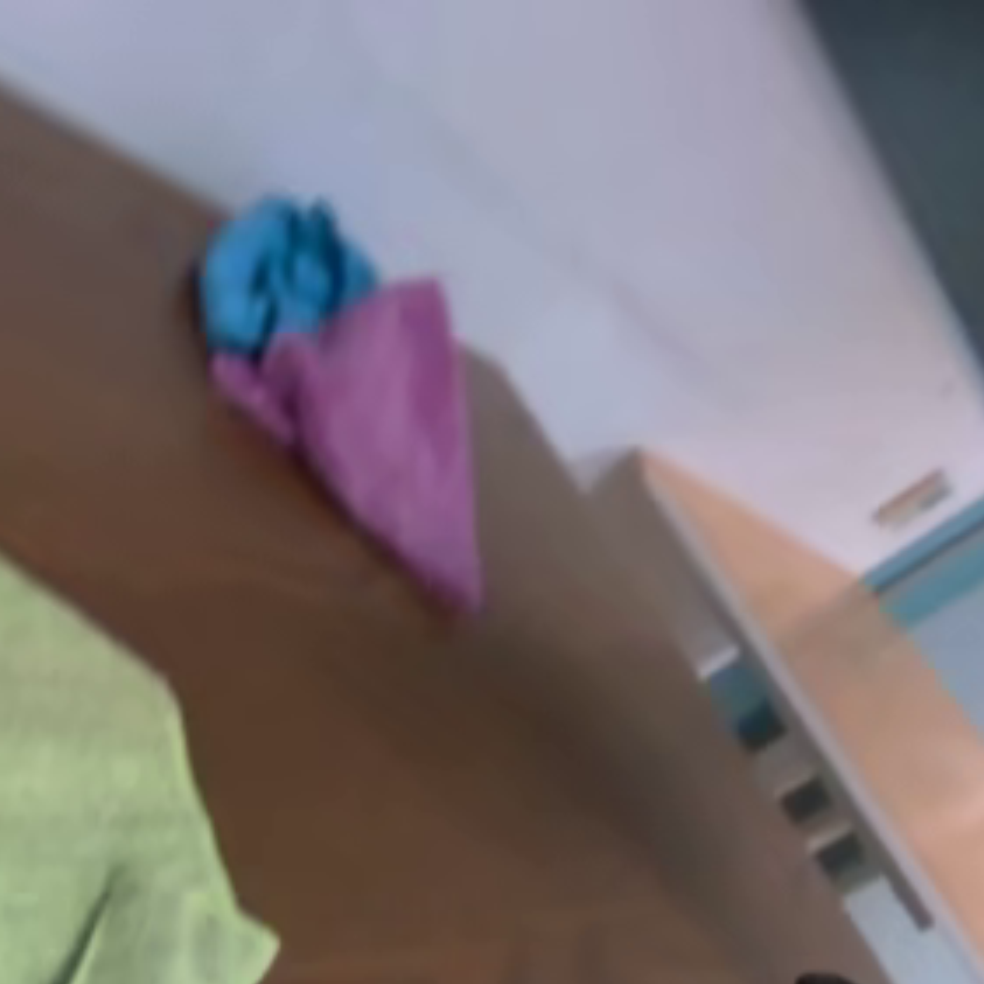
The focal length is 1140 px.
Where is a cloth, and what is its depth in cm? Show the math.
Location: (355, 393)
Opposite edges: (324, 327), (431, 590)
Size in pixels = √((431 − 324)² + (590 − 327)²) = 284 px
True size ≈ 16.0 cm
Distance = focal length × true size / size in pixels = 1140 × 16.0 / 284 = 64.2 cm
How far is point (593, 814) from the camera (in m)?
0.645
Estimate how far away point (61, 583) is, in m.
0.410
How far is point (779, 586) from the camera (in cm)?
145.8
